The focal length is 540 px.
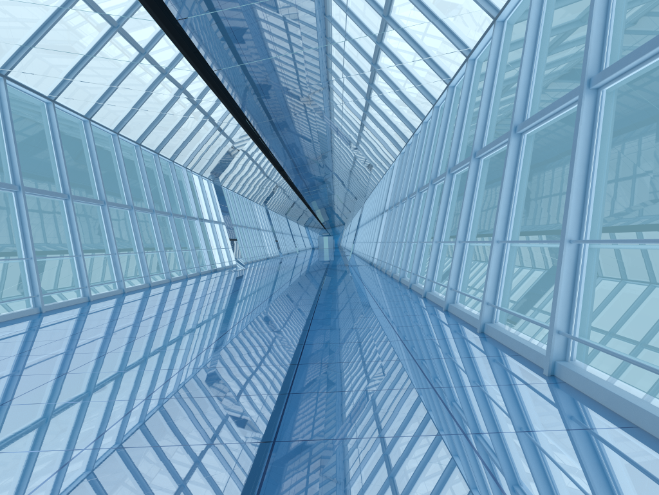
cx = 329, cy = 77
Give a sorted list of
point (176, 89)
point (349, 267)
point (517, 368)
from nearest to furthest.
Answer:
point (517, 368) → point (176, 89) → point (349, 267)

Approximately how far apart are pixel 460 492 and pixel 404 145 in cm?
1879

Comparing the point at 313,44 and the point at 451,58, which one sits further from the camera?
the point at 451,58

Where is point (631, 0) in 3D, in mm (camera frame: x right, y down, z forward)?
(22644, -5784, 40921)

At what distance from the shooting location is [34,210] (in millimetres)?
32592

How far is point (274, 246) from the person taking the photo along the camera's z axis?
4219cm

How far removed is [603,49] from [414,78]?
687 cm

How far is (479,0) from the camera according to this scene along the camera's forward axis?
8097mm

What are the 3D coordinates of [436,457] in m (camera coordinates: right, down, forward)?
(0.51, 1.81, 2.60)

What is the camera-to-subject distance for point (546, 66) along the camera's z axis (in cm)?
3378

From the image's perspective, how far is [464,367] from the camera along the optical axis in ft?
14.3

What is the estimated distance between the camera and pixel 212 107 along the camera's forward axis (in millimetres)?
10672

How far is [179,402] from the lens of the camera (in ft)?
12.1

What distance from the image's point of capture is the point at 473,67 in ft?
36.1

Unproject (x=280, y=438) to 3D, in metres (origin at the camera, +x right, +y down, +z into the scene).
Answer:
(-0.26, 1.94, 2.93)

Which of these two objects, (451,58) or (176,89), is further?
(451,58)

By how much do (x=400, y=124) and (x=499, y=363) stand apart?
11943mm

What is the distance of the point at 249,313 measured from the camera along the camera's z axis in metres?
8.43

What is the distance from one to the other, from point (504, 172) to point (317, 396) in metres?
3.61

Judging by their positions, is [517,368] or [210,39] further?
[210,39]

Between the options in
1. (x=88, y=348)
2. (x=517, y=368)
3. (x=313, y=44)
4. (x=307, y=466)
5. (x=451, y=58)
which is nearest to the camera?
(x=307, y=466)

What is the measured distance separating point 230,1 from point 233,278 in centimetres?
1384

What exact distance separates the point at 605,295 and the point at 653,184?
9.16 metres
